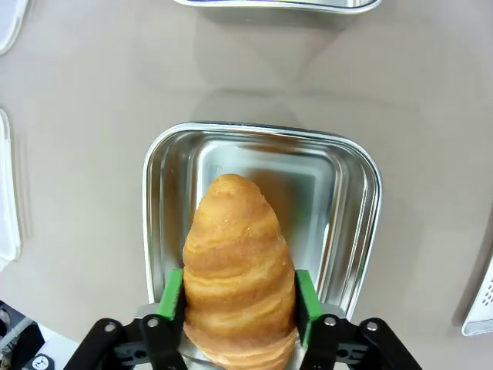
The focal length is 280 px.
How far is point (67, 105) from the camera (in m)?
0.202
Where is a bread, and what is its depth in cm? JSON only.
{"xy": [239, 271], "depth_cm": 10.8}
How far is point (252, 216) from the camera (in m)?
0.112
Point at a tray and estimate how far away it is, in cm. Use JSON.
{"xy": [319, 180], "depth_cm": 18.1}
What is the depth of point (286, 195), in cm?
18.8
